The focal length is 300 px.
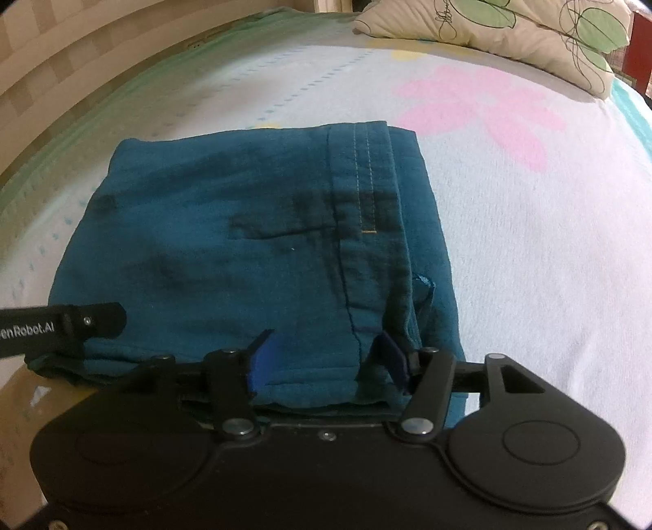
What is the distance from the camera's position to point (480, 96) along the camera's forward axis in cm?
28.1

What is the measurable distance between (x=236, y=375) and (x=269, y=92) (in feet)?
1.115

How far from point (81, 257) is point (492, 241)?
26.3 centimetres

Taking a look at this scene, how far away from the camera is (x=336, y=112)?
0.262 meters

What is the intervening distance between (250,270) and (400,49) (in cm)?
50.1

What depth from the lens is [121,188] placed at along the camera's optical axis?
0.164 metres

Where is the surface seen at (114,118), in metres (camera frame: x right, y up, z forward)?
(-0.364, 0.264, 0.361)

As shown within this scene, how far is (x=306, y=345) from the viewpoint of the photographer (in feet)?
0.395

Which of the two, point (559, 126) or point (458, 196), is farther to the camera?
point (559, 126)

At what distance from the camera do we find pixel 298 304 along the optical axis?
0.420 ft

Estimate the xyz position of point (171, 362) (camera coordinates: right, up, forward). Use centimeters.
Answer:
(-5.0, -2.7, 8.2)

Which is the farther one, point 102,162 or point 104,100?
point 104,100

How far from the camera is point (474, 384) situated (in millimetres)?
83

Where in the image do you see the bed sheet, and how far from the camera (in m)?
(529, 244), 0.169 m

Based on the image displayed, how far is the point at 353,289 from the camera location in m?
0.126

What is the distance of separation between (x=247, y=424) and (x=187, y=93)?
0.470 m

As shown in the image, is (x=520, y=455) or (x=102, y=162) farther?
(x=102, y=162)

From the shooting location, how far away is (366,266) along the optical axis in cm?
12.8
